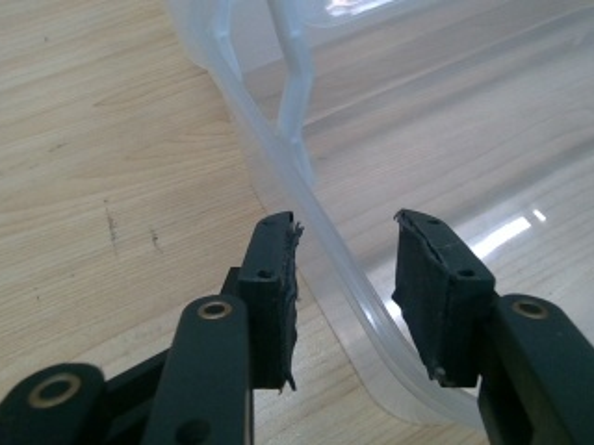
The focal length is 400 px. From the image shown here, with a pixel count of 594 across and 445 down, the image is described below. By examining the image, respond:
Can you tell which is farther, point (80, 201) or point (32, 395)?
point (80, 201)

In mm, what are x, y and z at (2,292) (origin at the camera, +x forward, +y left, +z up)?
(209, 152, -36)

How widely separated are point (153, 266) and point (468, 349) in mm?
172

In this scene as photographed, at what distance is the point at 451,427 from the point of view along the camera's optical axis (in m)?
0.168

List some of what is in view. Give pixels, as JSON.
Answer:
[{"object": "clear storage bin", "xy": [505, 147]}]

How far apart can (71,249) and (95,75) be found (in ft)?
0.455

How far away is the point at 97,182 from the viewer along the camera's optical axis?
0.240m

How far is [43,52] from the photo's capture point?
30.2 centimetres

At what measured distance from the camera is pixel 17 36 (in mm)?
313

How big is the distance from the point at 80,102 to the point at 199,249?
0.482 feet

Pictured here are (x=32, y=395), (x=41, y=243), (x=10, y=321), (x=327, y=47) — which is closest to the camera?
(x=32, y=395)

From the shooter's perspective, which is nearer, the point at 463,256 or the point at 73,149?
the point at 463,256

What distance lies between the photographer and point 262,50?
29.2cm

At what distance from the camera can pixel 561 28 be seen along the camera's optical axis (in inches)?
11.28

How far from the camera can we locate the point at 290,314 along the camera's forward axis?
0.084m

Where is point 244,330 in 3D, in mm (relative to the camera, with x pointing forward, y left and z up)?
(66, 9, -18)

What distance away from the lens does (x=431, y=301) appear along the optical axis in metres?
0.083

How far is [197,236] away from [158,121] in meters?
0.092
